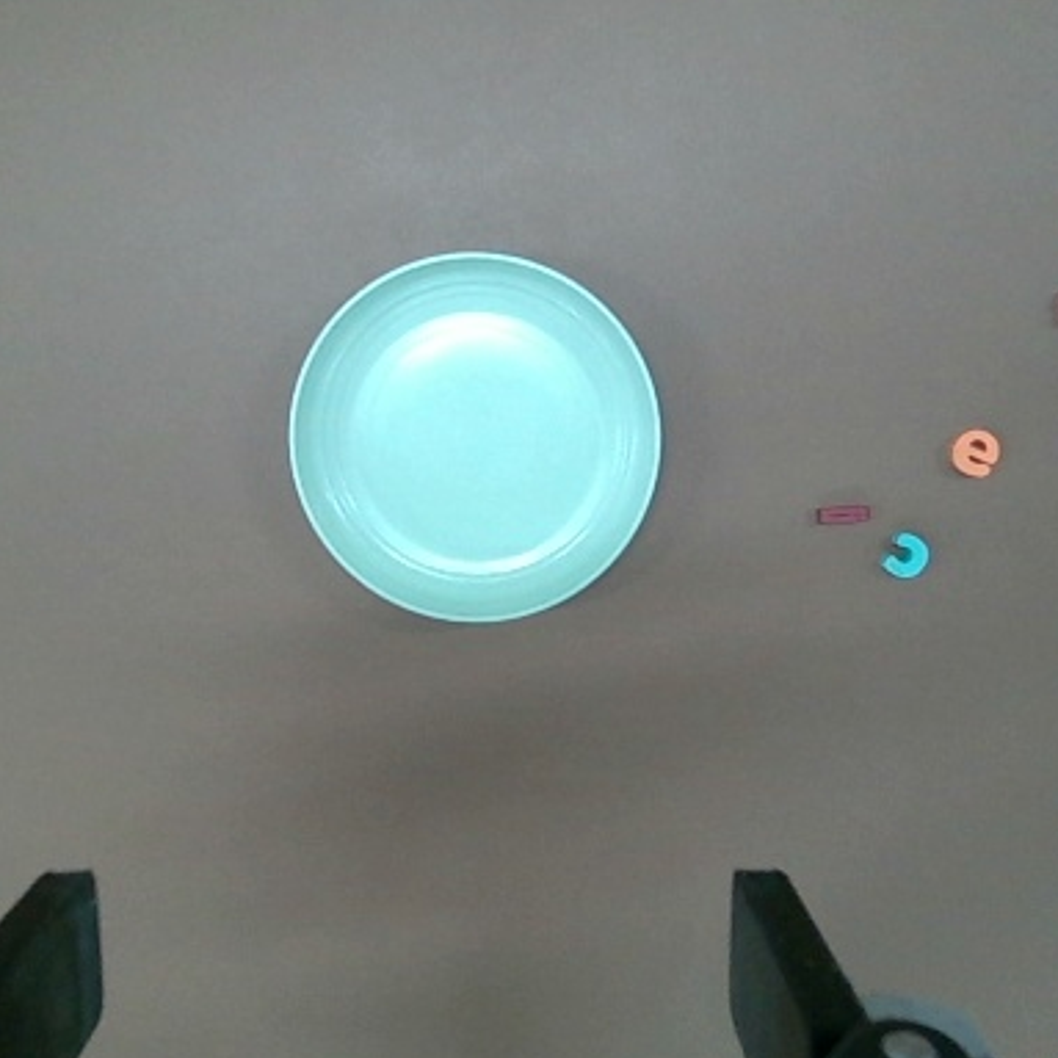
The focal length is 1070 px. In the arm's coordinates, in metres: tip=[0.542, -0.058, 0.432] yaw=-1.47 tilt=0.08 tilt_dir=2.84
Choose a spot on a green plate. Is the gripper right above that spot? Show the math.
Green plate: at (473, 429)
Going straight down, the gripper lands at: (492, 476)
Offset right in the image: about -0.009 m
Offset up in the image: about 0.026 m
Image right, in the arm's axes = (cos(yaw), sin(yaw)) = (cos(-1.47), sin(-1.47)) = (0.101, -0.995)
Image up, in the arm's axes = (-sin(yaw), cos(yaw)) = (0.995, 0.101)
Move = offset right * image right + offset up * image up = -0.009 * (0.101, -0.995) + 0.026 * (0.995, 0.101) = (0.025, 0.012) m
Goal = tip + move = (0.542, -0.058) + (0.025, 0.012) = (0.567, -0.046) m
Distance to move = sqrt(0.025^2 + 0.012^2) = 0.028 m
Lined up (within 0.02 m)? 0.028 >= 0.02, so no
